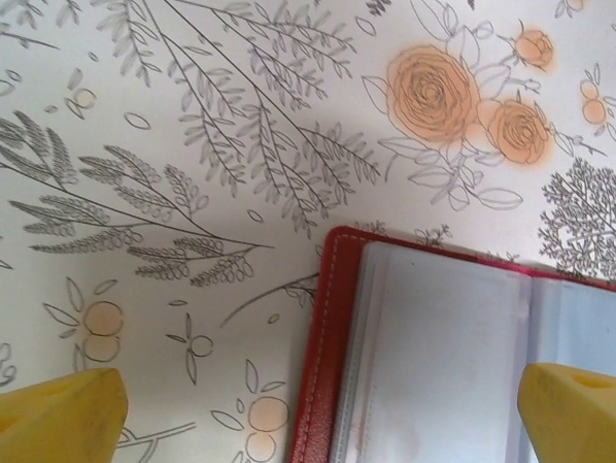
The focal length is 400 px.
- If I'm looking through this camera, how far away is the spot at pixel (129, 370)? (Unit: inches)
- Depth: 4.7 inches.
- whats closer to the camera the spot at pixel (549, 37) or the spot at pixel (335, 183)
- The spot at pixel (335, 183), by the look of it.
- does the camera sit more than 11 inches from the spot at pixel (293, 428)
- No
- What is the Euclidean distance between the spot at pixel (293, 428) and the spot at pixel (377, 186)? (Unit: inches)
- It comes to 3.4 inches.
- Between the spot at pixel (377, 186) and the spot at pixel (177, 396), what's closest to the camera?
- The spot at pixel (177, 396).
- Is the spot at pixel (23, 94) less than 9 inches out from the lens?
- Yes
- dist the spot at pixel (129, 370) to the spot at pixel (549, 37)? (Unit: inches)
- That's roughly 8.3 inches.
